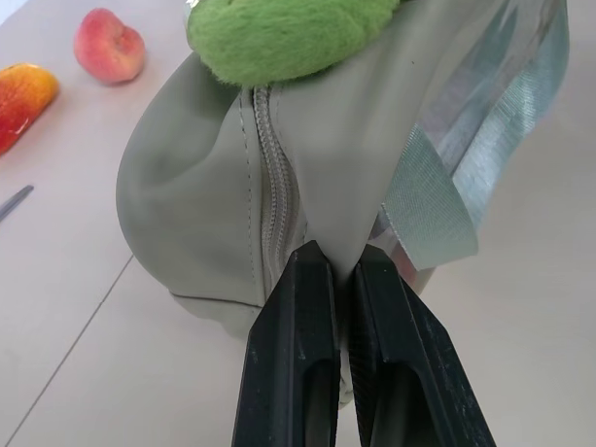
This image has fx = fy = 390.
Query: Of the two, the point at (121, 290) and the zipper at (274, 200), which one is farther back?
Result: the point at (121, 290)
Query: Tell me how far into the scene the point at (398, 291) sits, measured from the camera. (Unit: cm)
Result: 7.4 centimetres
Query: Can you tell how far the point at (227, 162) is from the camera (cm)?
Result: 9.6 centimetres
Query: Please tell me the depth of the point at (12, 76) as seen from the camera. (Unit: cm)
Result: 34.2 centimetres
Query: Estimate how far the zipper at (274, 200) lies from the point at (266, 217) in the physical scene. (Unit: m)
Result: 0.006 metres
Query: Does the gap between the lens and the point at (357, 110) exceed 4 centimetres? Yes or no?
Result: yes
